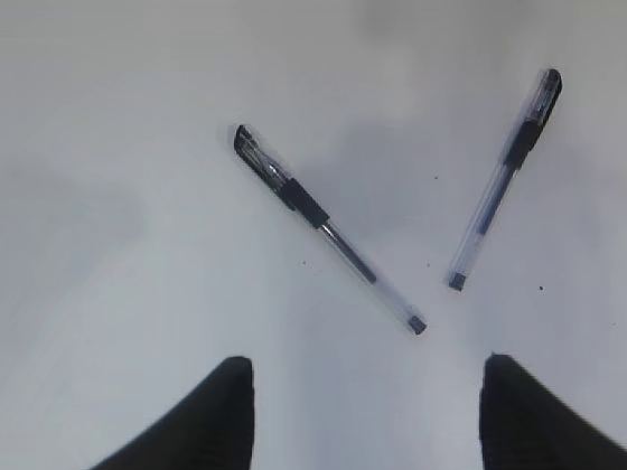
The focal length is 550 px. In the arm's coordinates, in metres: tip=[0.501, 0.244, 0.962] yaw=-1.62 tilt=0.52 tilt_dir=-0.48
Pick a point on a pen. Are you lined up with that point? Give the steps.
Pen: pixel (289, 190)
Where the gripper would land: (284, 341)
Gap right in the picture: about -0.001 m
Gap up in the picture: about 0.082 m
Picture right, in the arm's axes = (cos(yaw), sin(yaw)) = (cos(-1.62), sin(-1.62)) = (-0.049, -0.999)
Picture up, in the arm's axes = (-sin(yaw), cos(yaw)) = (0.999, -0.049)
Move = gap right * picture right + gap up * picture up = -0.001 * (-0.049, -0.999) + 0.082 * (0.999, -0.049) = (0.082, -0.003) m
New position = tip + move = (0.501, 0.244) + (0.082, -0.003) = (0.583, 0.241) m
Length of the move = sqrt(0.082^2 + (-0.003)^2) = 0.082 m
Lined up (within 0.02 m)? 0.082 >= 0.02, so no
